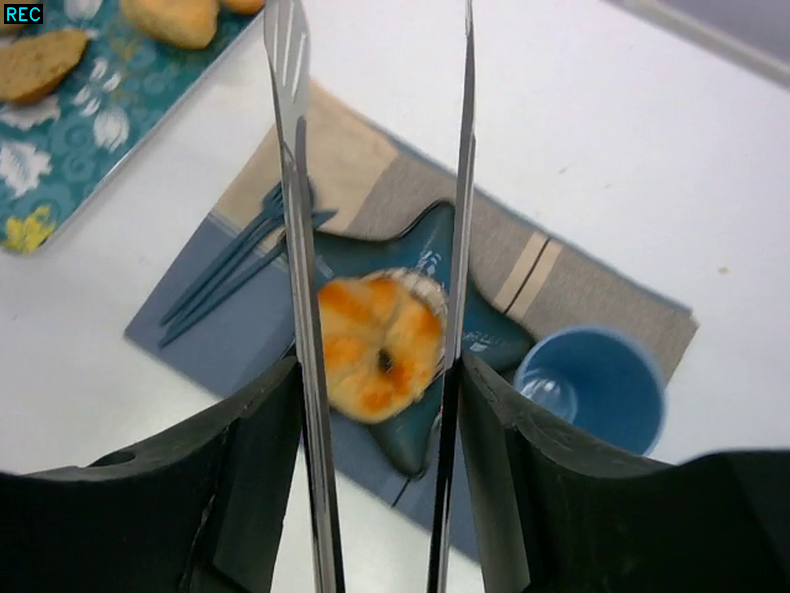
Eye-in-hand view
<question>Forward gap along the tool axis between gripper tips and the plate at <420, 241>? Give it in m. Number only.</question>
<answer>0.214</answer>
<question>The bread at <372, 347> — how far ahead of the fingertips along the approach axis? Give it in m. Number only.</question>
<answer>0.122</answer>
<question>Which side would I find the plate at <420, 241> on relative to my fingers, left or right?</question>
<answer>right</answer>
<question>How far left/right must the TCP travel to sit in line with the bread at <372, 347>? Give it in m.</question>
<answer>left by 0.013</answer>
